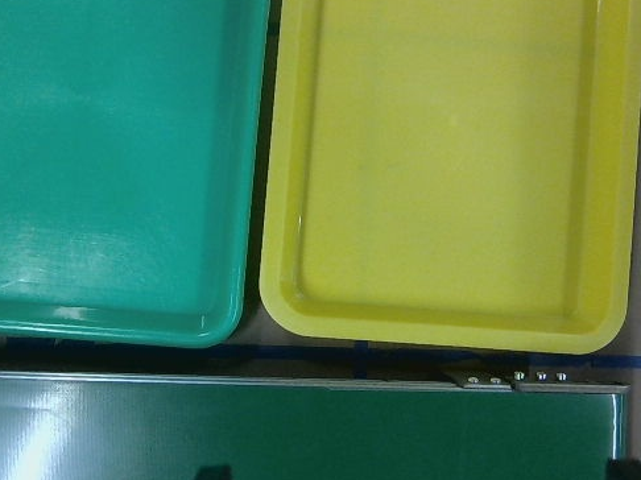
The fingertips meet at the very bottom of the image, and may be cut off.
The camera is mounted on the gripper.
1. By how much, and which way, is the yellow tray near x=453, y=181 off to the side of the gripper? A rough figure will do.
50 mm right.
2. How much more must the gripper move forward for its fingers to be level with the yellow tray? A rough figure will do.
311 mm.
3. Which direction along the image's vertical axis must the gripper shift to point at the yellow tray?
Up.
